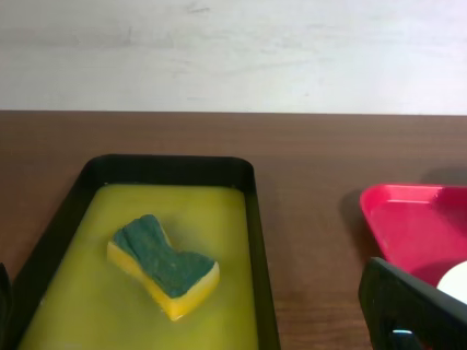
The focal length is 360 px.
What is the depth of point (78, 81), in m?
0.624
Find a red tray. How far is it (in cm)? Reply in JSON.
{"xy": [433, 231], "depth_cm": 35.1}
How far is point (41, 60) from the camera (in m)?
0.610
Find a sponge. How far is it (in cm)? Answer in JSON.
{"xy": [176, 273], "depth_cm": 27.7}
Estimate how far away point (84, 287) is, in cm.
29.8
